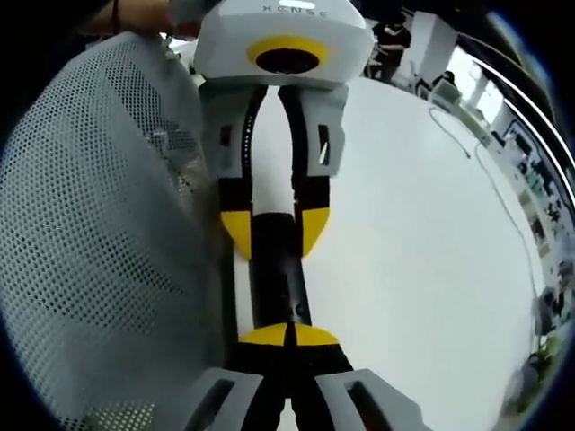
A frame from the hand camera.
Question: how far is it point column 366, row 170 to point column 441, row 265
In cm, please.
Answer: 15.6cm

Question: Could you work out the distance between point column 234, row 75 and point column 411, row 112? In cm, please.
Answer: 59.2cm

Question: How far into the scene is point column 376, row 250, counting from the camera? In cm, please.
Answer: 17.3cm

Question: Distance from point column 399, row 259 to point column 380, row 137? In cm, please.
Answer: 22.8cm

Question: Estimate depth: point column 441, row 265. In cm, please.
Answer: 17.0cm

